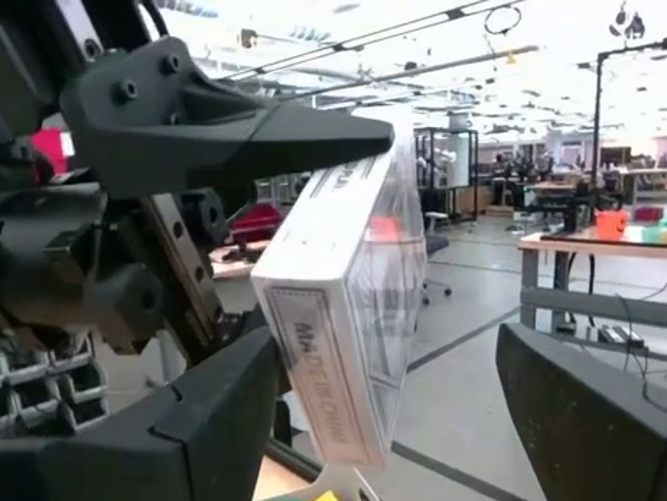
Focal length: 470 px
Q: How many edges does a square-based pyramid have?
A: A square-based pyramid has eight edges.
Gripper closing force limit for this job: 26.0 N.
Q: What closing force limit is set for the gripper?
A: The closing force limit is set to 26.0 N.
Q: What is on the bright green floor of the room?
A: The floor is grey, with dark lines.
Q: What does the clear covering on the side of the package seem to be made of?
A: It seems to be made of clear plastic.
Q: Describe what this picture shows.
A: Black gripper fingers are around a thin pale package printed with lettering, in a large, bright workshop with benches and equipment in the background.
